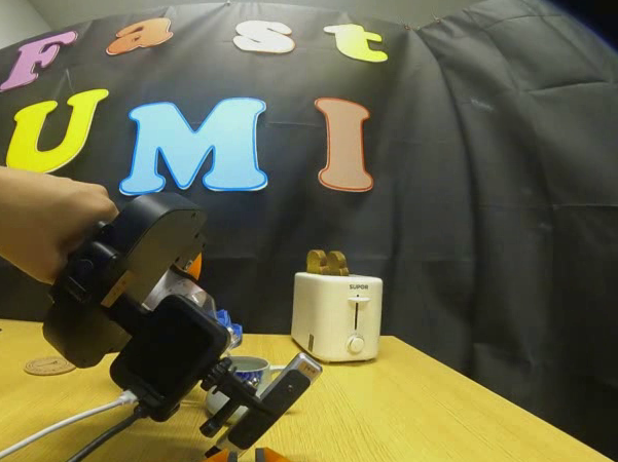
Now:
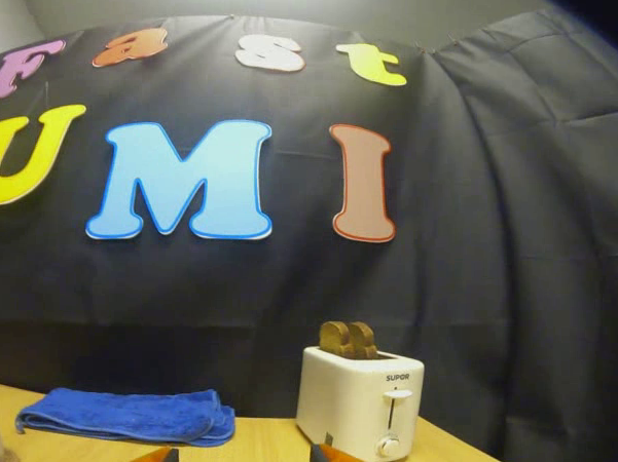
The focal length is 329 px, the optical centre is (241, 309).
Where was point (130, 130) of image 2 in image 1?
[149, 109]
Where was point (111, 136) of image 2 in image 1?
[134, 114]
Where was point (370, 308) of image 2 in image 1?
[353, 245]
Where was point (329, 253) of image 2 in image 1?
[317, 200]
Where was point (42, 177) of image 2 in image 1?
[78, 150]
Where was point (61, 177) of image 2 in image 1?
[93, 149]
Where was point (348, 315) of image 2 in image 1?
[330, 247]
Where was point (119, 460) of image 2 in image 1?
hidden
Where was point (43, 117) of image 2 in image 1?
[71, 100]
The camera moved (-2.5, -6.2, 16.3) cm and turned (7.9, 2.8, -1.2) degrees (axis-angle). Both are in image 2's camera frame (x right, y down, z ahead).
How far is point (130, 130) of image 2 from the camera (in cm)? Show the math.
In image 1: (149, 109)
Lens distortion: too large to triangulate
Estimated depth ≈ 57.3 cm
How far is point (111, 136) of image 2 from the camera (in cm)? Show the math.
In image 1: (134, 114)
Lens distortion: too large to triangulate
Estimated depth ≈ 56.8 cm
